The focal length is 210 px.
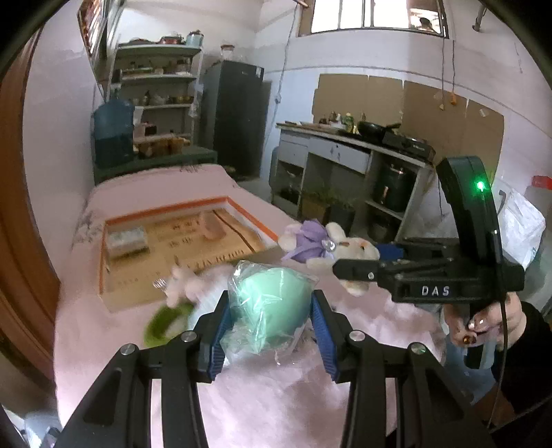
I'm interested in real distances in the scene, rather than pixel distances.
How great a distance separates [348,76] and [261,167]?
163.3cm

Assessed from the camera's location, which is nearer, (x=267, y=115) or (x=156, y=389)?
(x=156, y=389)

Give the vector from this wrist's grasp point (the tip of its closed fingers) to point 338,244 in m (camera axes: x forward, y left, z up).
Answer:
(0.065, -0.062, 0.031)

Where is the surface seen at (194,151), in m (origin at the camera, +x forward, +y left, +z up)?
(1.272, 0.537, 0.607)

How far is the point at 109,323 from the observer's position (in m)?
0.193

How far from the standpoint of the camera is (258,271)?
114 mm

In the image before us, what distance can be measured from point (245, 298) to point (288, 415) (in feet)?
0.483

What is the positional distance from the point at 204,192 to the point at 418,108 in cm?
168.1

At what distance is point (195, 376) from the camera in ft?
0.204

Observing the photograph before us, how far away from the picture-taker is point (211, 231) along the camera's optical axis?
36.6 cm

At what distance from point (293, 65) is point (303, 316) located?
265.1 centimetres

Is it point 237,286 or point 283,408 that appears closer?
point 237,286

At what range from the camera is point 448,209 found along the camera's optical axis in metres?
1.151

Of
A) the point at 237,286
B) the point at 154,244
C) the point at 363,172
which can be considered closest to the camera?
the point at 237,286

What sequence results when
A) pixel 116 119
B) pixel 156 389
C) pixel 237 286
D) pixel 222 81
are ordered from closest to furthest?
1. pixel 237 286
2. pixel 156 389
3. pixel 116 119
4. pixel 222 81

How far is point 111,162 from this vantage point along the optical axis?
88.8 cm

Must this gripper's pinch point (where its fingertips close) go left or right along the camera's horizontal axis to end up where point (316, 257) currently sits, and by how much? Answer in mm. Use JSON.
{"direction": "right", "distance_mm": 40}

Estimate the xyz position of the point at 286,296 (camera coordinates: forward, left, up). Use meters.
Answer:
(0.106, -0.007, -0.029)

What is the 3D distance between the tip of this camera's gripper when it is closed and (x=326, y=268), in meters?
0.077

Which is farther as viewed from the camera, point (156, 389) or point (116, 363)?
point (156, 389)

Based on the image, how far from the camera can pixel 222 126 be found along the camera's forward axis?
2048mm

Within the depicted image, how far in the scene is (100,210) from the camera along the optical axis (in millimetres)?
435

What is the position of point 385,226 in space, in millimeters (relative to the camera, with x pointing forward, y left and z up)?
(1292, -754, 96)

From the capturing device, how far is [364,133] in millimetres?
1204

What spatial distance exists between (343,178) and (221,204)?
133.7cm

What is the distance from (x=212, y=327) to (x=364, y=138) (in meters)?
1.312

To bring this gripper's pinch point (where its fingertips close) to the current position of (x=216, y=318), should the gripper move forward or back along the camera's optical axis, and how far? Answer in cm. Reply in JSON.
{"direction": "back", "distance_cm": 4.0}
